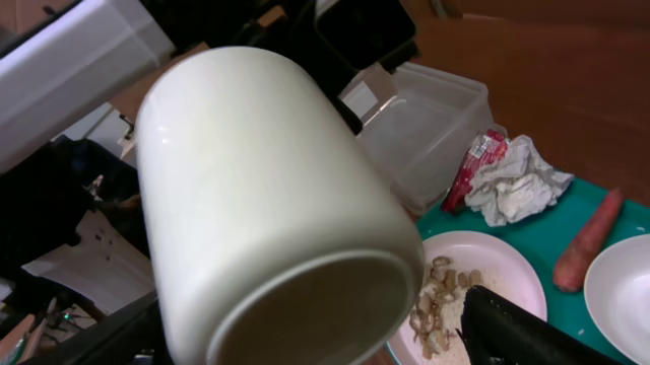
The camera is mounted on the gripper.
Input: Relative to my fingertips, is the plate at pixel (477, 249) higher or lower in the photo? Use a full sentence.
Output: In the photo, the plate at pixel (477, 249) appears higher than the fingertips.
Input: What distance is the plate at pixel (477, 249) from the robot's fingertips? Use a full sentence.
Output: The distance from the fingertips to the plate at pixel (477, 249) is 36.8 cm.
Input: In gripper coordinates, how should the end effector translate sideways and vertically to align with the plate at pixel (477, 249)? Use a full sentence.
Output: The sideways and vertical offset from the gripper's axis to the plate at pixel (477, 249) is 19.0 cm to the right and 17.4 cm down.
